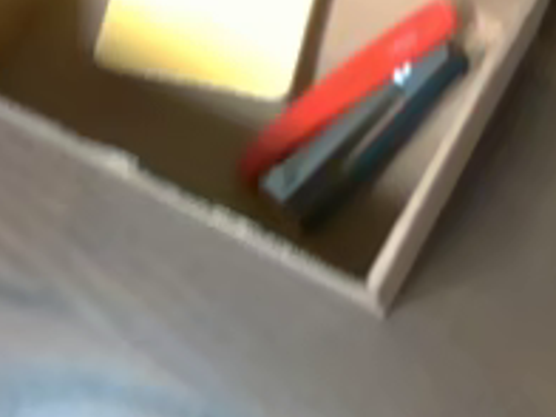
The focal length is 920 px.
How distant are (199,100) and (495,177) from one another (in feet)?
0.398

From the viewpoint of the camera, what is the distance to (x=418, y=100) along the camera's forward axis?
34.9cm

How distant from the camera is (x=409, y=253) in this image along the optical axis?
0.318 meters

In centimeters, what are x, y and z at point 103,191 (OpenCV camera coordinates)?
(-6.5, -0.7, 38.2)

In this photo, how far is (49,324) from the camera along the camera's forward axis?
14.77 inches

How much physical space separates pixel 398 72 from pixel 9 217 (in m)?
0.160

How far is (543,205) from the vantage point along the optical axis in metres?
0.356

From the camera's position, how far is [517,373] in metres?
0.346

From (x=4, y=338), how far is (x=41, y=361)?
17 mm

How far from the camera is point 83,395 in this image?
36.8 cm

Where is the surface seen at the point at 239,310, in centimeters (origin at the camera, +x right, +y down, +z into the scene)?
(-1.3, 3.9, 36.6)

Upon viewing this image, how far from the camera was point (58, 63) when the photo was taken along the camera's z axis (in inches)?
15.42

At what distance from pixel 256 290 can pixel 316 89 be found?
8.1cm

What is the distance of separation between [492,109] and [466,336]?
0.291 ft

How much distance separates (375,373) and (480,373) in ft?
0.131

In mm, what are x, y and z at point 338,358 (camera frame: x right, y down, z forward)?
(25, 57, 357)

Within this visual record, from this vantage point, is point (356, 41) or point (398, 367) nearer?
point (398, 367)

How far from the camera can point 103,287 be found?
0.375 metres

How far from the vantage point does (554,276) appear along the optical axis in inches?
13.80
